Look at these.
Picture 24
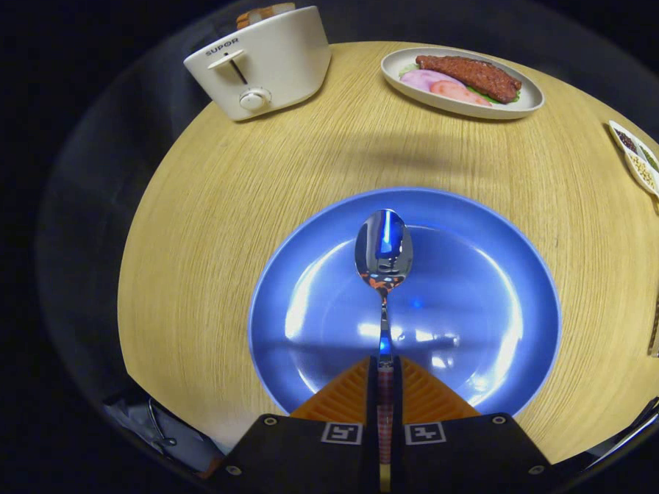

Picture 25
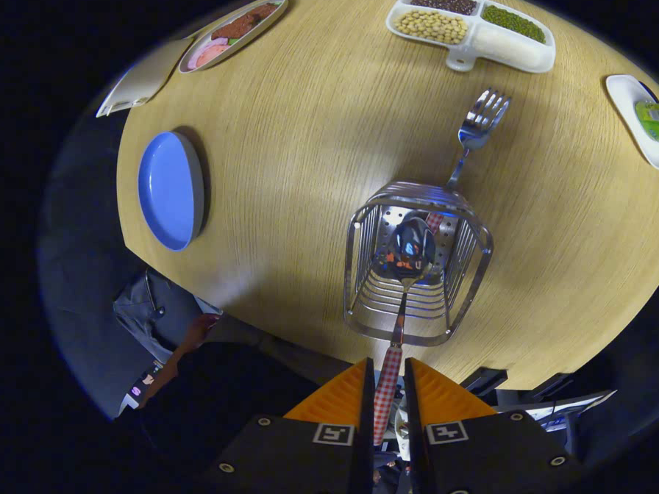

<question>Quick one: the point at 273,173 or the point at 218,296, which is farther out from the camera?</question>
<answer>the point at 218,296</answer>
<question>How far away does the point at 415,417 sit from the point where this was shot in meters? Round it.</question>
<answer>approximately 0.07 metres</answer>
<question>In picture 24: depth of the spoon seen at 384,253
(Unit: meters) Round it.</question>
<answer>approximately 0.14 metres</answer>
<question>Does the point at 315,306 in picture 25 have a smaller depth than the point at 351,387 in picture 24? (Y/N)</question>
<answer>N</answer>
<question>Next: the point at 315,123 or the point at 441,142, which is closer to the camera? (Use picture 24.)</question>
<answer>the point at 441,142</answer>
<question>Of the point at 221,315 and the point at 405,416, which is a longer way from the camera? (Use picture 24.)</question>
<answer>the point at 221,315</answer>
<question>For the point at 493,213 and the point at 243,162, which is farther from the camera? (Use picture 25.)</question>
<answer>the point at 243,162</answer>
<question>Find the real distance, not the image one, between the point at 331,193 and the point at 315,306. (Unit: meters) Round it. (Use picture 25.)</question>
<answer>approximately 0.17 metres</answer>
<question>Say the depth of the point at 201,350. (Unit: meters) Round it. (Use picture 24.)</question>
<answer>approximately 0.19 metres</answer>
